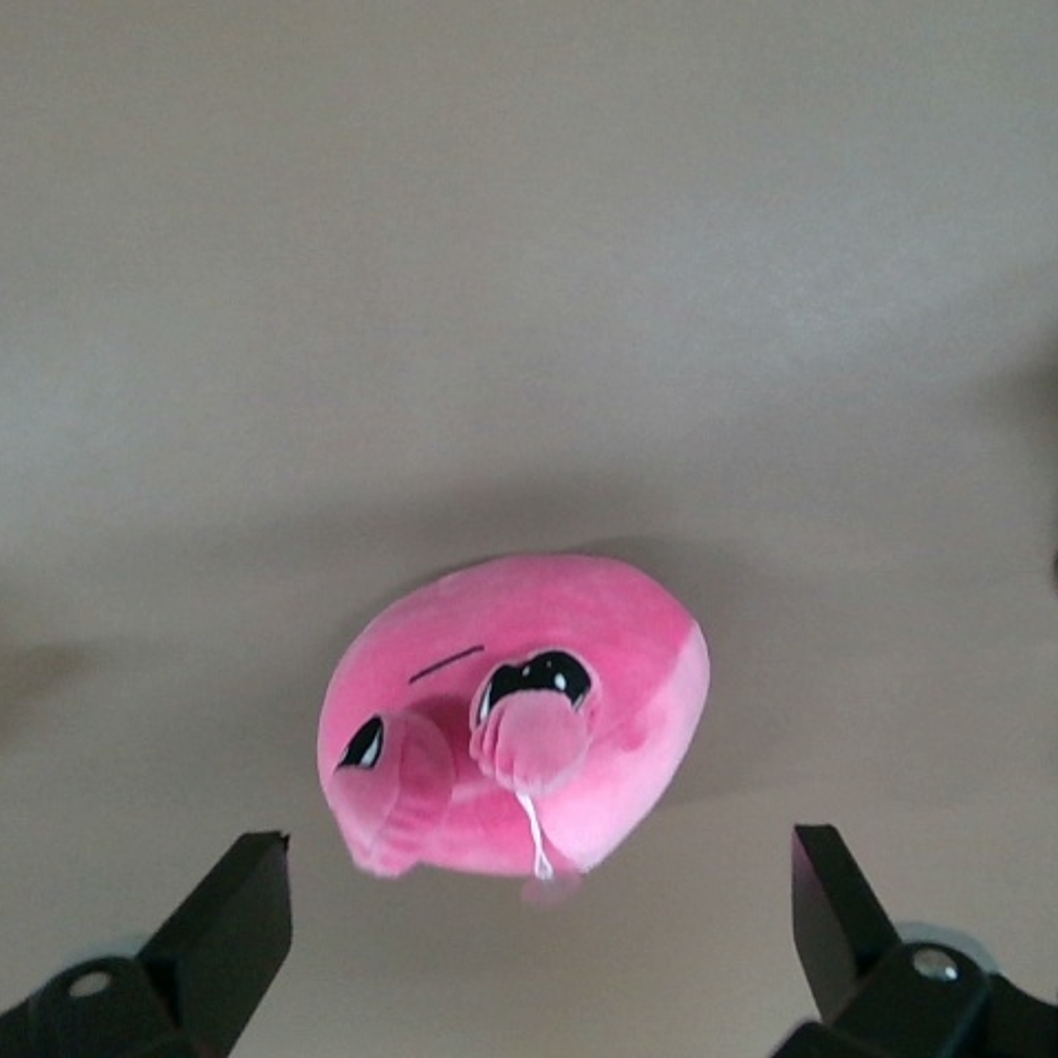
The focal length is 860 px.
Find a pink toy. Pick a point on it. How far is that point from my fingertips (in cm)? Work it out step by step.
Where the fingertips would meet: pixel (541, 843), depth ~ 16.4 cm
Pink toy: pixel (512, 715), depth ~ 28.9 cm
Forward = object depth - fingertip depth = 28.9 - 16.4 = 12.5 cm
Right of the fingertips ~ -1.8 cm
Down from the fingertips ~ 0.2 cm
Total distance = sqrt(forward**2 + right**2 + down**2) = sqrt(12.5**2 + (-1.8)**2 + 0.2**2) = 12.6 cm
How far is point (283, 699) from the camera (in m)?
0.490
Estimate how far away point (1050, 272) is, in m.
0.429
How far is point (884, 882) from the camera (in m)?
0.491
